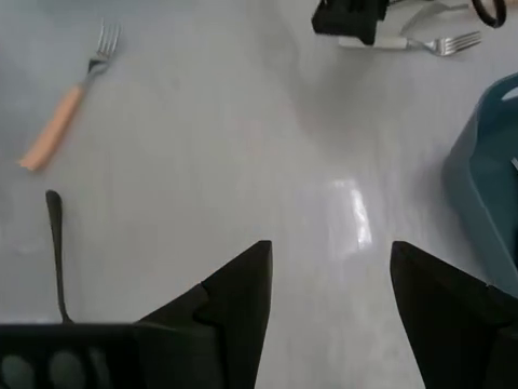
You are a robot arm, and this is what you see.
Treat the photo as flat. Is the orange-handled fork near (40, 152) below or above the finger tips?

Above.

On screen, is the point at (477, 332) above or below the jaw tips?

Below.

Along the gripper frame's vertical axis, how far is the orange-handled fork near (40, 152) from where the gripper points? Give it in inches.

Down by 1.4 in.

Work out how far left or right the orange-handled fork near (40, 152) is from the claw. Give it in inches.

Left by 11.8 in.

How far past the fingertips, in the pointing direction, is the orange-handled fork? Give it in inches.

Approx. 11.1 in.

